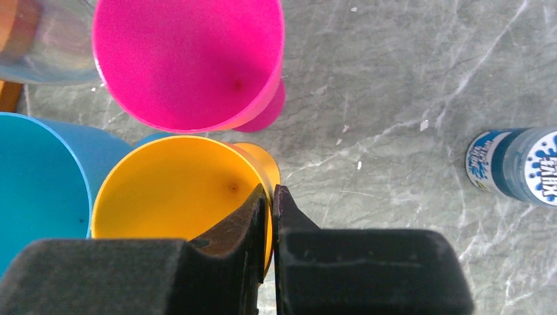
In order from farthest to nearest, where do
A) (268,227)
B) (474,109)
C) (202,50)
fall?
(474,109) → (202,50) → (268,227)

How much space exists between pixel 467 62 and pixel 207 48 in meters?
0.249

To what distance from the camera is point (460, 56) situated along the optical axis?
27.7cm

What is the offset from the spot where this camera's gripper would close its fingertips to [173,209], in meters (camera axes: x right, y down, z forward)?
(-0.060, 0.013, 0.020)

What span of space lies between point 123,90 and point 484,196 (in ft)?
1.066

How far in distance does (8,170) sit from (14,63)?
72 mm

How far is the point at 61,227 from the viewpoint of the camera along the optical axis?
0.177m

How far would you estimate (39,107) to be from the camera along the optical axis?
0.943ft

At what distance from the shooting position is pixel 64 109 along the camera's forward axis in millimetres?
287

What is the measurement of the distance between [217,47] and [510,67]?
11.05 inches

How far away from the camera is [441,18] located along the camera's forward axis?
0.903 ft

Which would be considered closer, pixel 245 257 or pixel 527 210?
pixel 245 257

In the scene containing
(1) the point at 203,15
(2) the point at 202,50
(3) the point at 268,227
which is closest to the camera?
(3) the point at 268,227

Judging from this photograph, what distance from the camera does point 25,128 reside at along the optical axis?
13.9 centimetres

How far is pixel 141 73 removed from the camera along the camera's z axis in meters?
0.143

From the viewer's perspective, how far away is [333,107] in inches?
11.12

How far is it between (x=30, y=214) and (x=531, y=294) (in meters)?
0.435

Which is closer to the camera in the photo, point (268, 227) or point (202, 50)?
point (268, 227)

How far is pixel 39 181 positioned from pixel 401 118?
292 mm

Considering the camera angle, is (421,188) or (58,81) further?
(421,188)

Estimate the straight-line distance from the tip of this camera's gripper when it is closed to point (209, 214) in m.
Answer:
0.070

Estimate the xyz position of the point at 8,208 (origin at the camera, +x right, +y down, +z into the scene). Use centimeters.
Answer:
(-15.0, 2.9, 15.4)

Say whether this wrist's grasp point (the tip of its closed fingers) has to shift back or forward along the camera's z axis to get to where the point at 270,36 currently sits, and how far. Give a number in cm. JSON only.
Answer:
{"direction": "forward", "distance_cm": 3.1}

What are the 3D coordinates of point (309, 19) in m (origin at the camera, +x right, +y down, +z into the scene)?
(0.026, -0.134, 0.277)

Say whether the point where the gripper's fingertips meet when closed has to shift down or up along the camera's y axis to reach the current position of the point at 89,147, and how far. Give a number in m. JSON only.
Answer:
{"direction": "up", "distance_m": 0.023}

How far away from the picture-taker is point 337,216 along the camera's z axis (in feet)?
0.948

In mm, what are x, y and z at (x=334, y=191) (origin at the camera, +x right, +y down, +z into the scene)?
(51, 35, 288)
